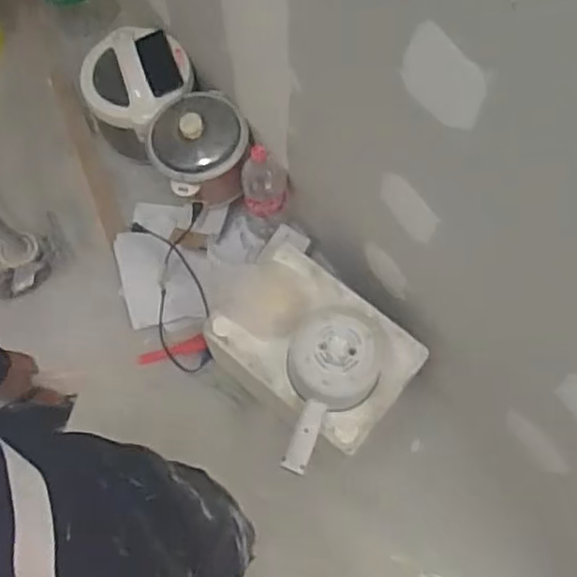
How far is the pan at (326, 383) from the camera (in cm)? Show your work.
Endpoints: (310, 319), (303, 473)
Real size ≈ 26.9 cm
Size in pixels = sqrt((310 - 303)^2 + (473 - 319)^2) = 154 px
Focal length ≈ 680 px
Depth = focal length * real size / size in pixels = 680 * 26.9 / 154 = 118.8 cm
